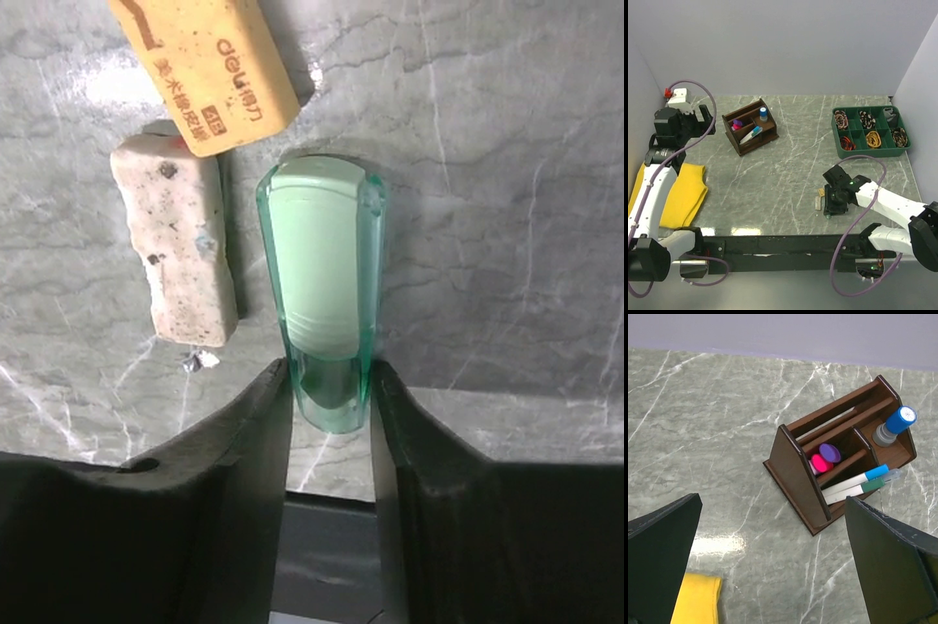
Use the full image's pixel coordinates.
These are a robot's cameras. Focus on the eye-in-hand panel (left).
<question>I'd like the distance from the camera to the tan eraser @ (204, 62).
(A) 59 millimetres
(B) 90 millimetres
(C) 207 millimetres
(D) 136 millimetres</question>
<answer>B</answer>
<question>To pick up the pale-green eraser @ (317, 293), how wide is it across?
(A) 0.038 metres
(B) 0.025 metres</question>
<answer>B</answer>
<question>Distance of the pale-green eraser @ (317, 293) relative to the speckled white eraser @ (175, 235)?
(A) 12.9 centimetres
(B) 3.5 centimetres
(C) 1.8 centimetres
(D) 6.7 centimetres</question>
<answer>B</answer>
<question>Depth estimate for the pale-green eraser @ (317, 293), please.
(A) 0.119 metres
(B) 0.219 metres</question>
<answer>A</answer>
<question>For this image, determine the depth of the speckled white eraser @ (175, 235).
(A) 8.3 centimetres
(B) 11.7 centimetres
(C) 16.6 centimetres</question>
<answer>B</answer>
